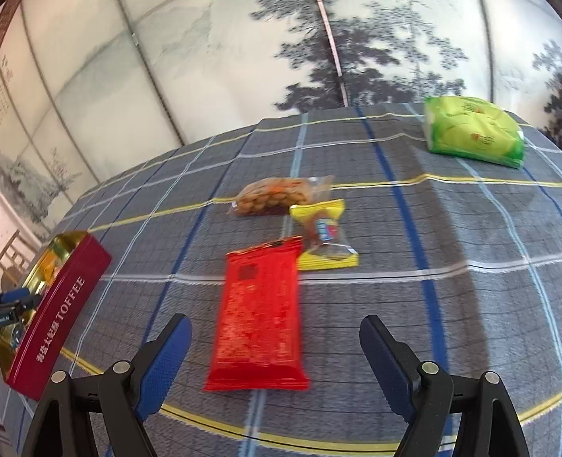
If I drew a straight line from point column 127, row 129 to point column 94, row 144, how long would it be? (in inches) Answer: Best guess: 8.0 inches.
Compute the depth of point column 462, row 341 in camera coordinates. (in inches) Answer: About 4.0 inches from the camera.
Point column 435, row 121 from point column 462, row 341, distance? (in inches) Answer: Looks like 9.3 inches.
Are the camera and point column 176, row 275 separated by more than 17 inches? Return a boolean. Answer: False
